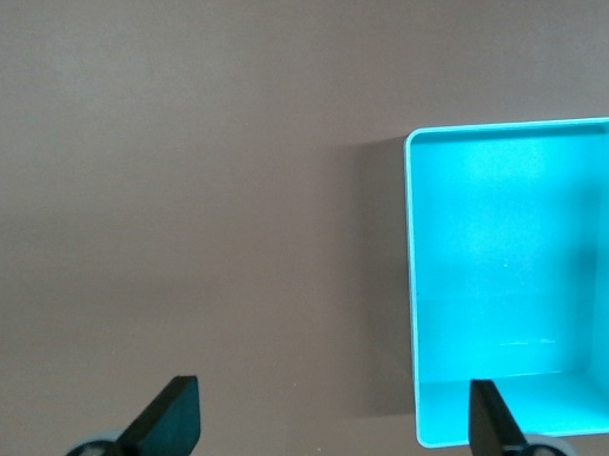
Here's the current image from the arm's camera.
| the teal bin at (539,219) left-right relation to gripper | Right. |
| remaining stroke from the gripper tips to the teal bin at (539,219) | 36.1 centimetres. |
